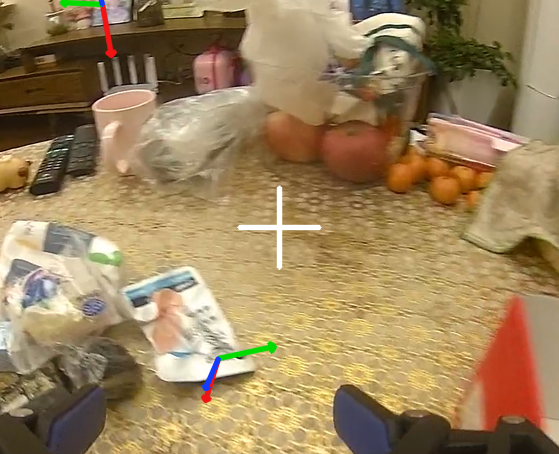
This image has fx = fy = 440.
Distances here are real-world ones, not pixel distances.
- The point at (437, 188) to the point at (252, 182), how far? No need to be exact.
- Somewhere around 22 cm.
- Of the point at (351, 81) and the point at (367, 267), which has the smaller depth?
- the point at (367, 267)
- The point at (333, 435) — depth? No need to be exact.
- Depth: 27 cm.
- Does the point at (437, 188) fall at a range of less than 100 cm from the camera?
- yes
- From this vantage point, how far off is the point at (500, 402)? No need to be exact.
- It's 21 cm away.
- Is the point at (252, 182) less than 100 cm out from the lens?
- yes
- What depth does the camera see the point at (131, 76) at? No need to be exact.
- That's 187 cm.
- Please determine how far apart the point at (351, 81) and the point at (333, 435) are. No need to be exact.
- 37 cm
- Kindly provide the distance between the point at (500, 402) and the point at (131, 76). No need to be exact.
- About 200 cm apart.
